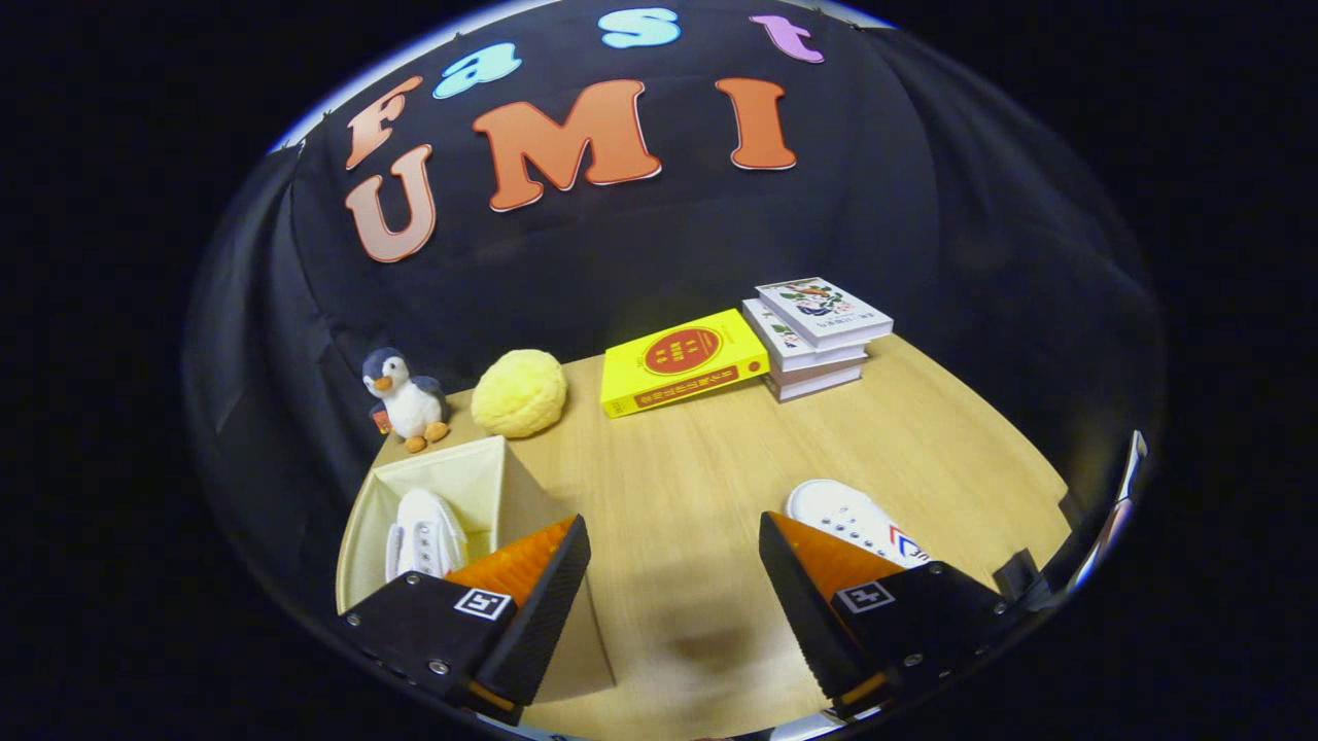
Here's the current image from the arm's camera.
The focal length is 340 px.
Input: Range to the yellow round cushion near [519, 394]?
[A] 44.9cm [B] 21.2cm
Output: A
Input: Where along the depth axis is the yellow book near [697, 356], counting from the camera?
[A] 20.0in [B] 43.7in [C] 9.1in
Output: A
